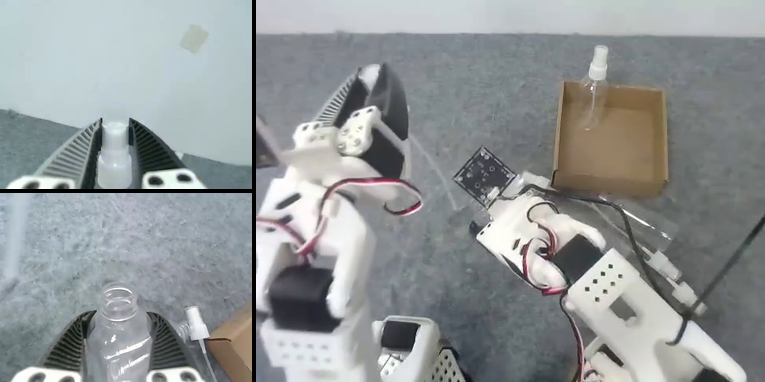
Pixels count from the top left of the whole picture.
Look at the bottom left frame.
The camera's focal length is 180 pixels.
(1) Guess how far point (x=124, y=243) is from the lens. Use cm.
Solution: 26.2 cm
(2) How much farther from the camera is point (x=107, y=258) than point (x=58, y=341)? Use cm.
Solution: 15.7 cm
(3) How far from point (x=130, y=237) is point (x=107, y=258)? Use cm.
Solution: 4.9 cm
